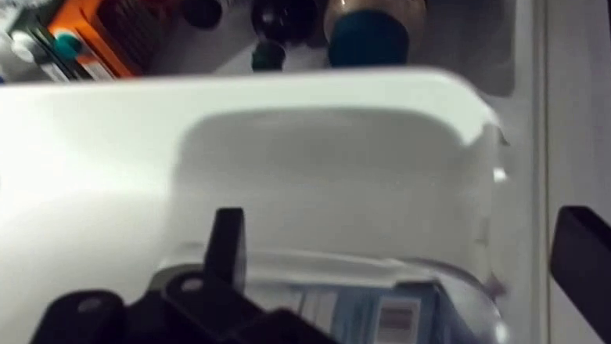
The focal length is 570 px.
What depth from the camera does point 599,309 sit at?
0.140 meters

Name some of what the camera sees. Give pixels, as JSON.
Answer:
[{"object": "clear bin", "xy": [337, 268]}]

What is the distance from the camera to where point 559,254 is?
16.1cm

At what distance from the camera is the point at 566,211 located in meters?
0.158

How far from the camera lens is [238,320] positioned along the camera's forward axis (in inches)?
3.99

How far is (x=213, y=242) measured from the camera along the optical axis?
137 mm
